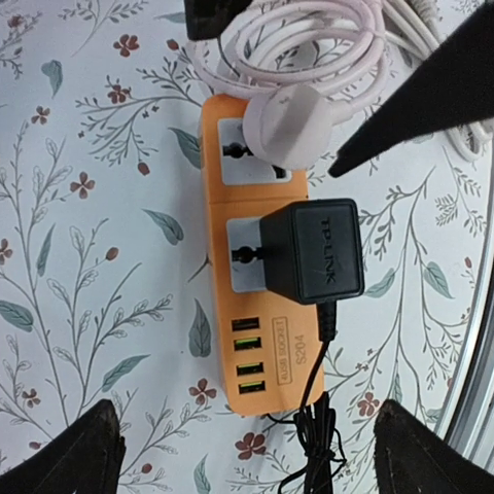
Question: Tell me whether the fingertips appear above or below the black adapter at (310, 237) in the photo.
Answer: below

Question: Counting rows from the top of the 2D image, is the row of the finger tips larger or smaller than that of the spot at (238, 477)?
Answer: smaller

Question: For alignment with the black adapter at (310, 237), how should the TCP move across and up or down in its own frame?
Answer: 2.0 cm right and 4.0 cm up

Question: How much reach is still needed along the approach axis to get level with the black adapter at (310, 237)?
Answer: about 4.3 cm

